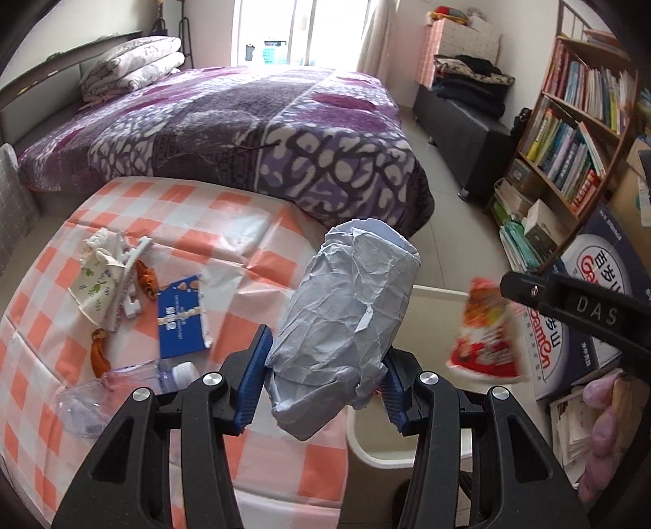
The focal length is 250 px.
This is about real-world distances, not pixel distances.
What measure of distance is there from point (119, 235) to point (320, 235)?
1.204 ft

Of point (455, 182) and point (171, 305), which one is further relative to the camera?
point (455, 182)

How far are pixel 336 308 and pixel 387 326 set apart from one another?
20 mm

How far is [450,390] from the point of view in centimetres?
6.7

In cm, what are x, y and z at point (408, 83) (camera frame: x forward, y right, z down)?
(169.5, 78.7, -167.1)

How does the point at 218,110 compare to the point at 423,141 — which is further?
the point at 423,141

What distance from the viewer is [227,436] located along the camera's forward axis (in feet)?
0.602

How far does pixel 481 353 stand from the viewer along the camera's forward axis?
15.6 centimetres

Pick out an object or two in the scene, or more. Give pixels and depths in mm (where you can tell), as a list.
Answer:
- crumpled printed tissue (98, 281)
- clear plastic bottle (134, 383)
- blue carton (179, 318): 231 mm

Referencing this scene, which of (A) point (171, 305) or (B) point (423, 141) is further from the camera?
(B) point (423, 141)

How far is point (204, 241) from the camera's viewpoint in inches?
12.40

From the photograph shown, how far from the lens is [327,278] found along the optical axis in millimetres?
98

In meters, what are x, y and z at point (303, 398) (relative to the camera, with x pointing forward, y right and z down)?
(0.081, -0.006, 0.046)

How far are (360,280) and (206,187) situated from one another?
16.35 inches

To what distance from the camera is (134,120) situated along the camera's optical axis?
0.454 metres

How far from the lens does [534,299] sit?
10.5cm

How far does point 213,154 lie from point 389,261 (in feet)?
1.468

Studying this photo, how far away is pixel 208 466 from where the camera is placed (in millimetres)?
40
